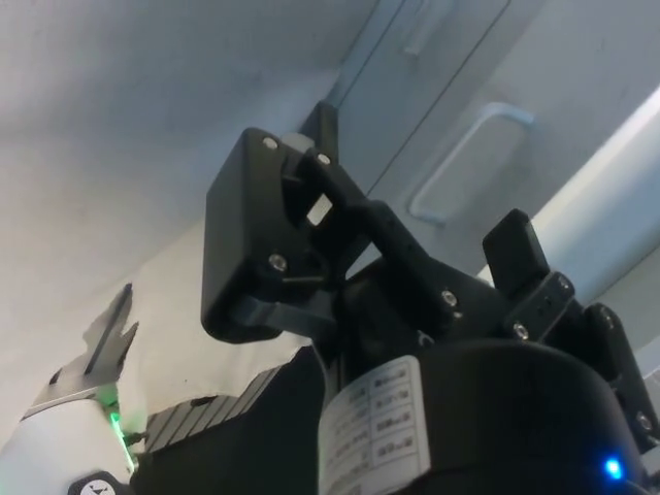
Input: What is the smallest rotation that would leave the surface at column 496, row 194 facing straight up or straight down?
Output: 84°
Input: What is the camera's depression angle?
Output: 23°
